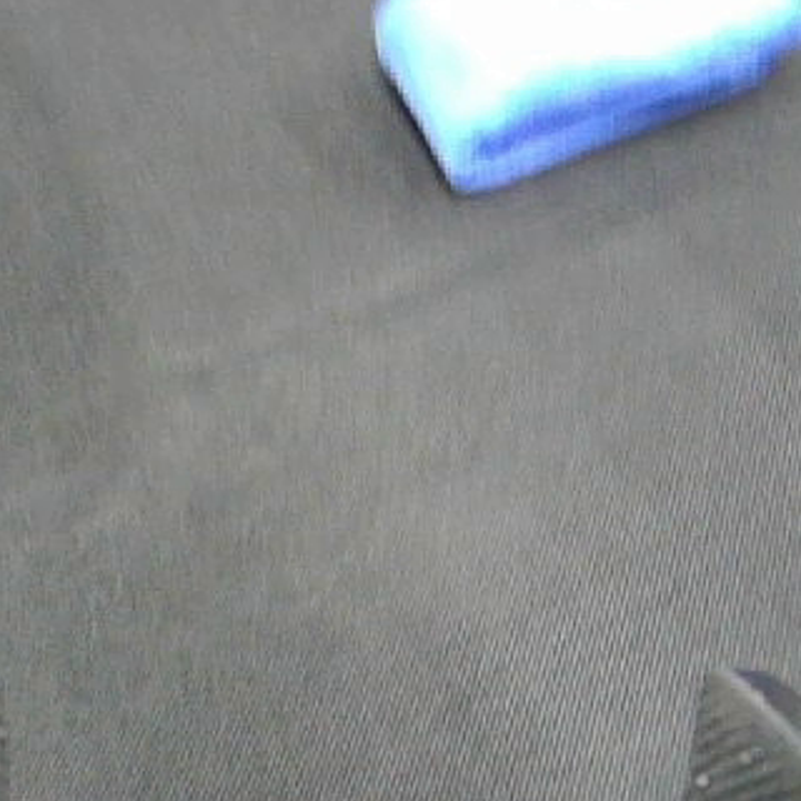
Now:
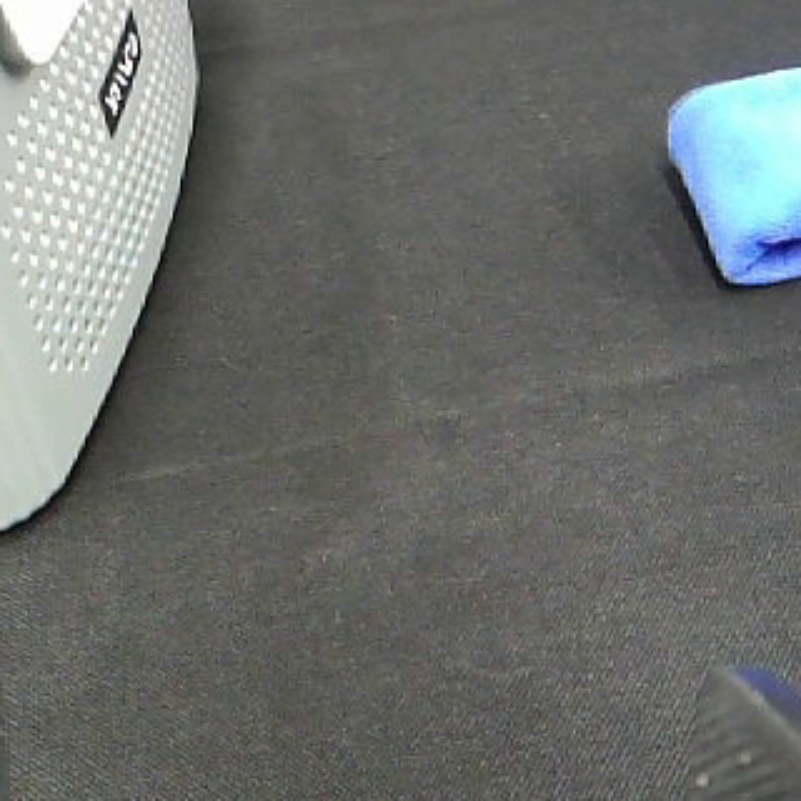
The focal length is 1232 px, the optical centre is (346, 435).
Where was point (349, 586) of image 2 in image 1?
[126, 550]
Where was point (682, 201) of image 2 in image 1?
[400, 103]
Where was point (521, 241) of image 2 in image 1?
[248, 164]
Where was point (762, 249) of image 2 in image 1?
[481, 147]
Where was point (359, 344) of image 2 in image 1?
[97, 296]
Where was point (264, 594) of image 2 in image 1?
[38, 574]
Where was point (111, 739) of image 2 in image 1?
out of view
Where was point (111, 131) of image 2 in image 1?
out of view
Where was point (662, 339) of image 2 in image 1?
[400, 244]
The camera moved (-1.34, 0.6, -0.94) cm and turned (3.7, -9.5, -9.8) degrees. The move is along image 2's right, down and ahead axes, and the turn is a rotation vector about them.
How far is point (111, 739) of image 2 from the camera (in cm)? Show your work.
Match in image 1: out of view, so can't triangulate
Depth ≈ 39.8 cm
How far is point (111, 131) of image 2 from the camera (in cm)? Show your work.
Match in image 1: out of view, so can't triangulate
Depth ≈ 46.8 cm
